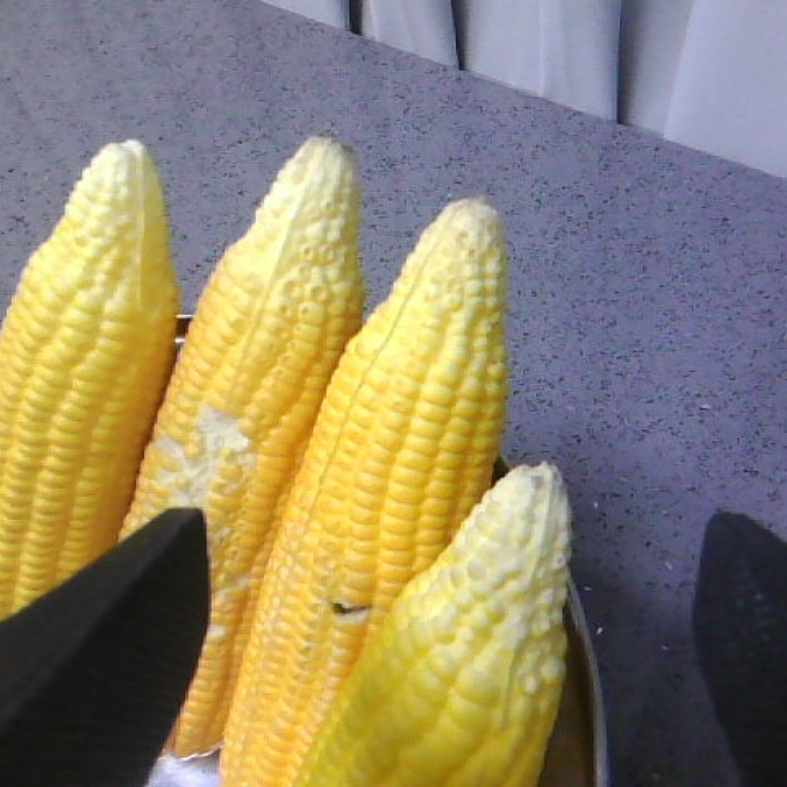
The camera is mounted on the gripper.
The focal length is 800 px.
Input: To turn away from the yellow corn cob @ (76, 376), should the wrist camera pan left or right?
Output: right
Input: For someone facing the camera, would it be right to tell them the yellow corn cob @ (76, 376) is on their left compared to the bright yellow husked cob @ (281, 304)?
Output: no
